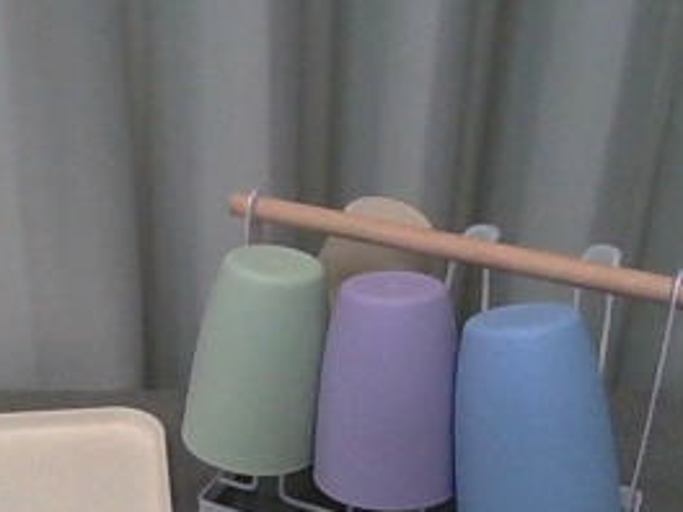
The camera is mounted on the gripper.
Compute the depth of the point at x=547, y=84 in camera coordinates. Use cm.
70.1 centimeters.
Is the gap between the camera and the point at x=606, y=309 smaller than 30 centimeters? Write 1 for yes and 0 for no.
0
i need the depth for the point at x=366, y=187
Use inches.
28.6 inches.
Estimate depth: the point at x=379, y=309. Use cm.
49.7 centimeters.
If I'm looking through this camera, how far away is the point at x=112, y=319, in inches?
28.2 inches.
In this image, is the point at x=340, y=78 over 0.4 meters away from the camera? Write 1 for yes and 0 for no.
1
